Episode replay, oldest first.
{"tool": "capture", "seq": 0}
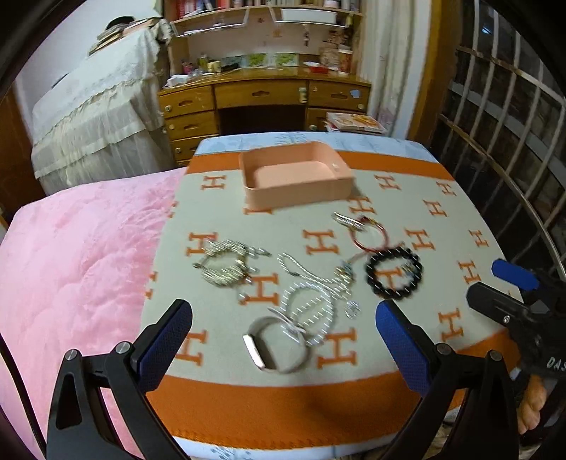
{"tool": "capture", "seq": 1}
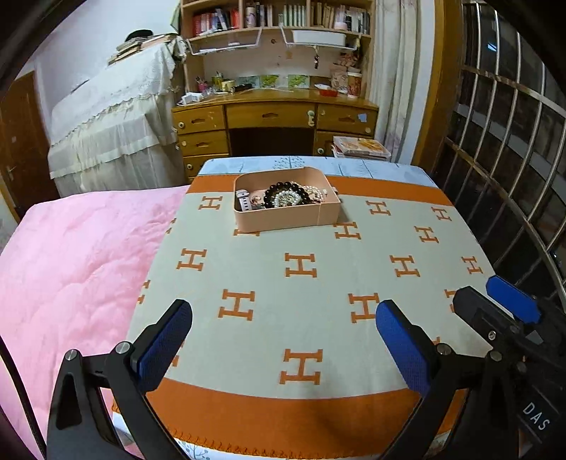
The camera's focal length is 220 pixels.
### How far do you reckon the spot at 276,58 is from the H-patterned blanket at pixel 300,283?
About 1.619 m

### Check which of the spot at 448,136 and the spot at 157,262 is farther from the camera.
The spot at 448,136

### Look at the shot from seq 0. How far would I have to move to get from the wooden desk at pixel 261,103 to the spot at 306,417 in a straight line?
About 1.235 m

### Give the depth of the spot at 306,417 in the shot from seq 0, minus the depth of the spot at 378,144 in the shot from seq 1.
-0.770 m

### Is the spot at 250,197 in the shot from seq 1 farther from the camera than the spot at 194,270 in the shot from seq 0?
Yes

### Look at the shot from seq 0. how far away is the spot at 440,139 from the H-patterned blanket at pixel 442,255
About 0.839 m

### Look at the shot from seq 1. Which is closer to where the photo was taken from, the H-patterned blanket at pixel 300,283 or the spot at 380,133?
The H-patterned blanket at pixel 300,283

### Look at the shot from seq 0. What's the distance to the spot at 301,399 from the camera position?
About 0.184 m

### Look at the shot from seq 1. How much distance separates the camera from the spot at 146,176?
About 1.208 m

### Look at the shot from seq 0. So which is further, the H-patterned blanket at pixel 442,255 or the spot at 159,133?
The spot at 159,133

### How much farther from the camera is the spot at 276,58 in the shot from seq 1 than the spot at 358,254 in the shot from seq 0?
0.869 m

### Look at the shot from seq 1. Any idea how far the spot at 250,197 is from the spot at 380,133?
About 1.001 m

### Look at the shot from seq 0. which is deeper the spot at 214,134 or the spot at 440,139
The spot at 214,134

